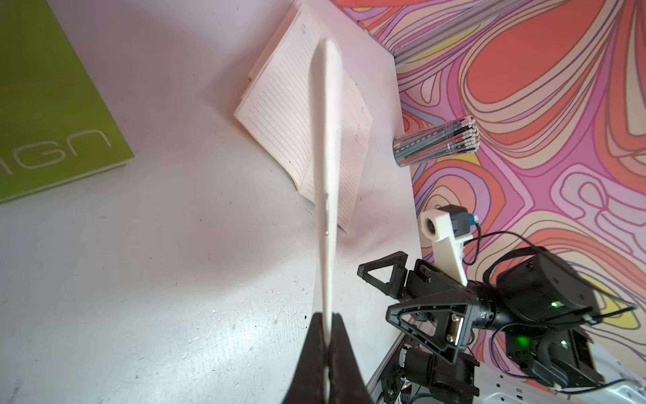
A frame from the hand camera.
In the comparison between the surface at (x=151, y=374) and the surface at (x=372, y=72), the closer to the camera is the surface at (x=151, y=374).
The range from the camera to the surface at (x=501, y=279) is 28.9cm.
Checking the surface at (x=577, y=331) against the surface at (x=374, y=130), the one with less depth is the surface at (x=577, y=331).
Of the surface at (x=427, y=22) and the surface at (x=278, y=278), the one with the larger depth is the surface at (x=427, y=22).
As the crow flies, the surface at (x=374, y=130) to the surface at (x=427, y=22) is 35.8cm.
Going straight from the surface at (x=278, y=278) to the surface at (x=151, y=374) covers 14.2cm.
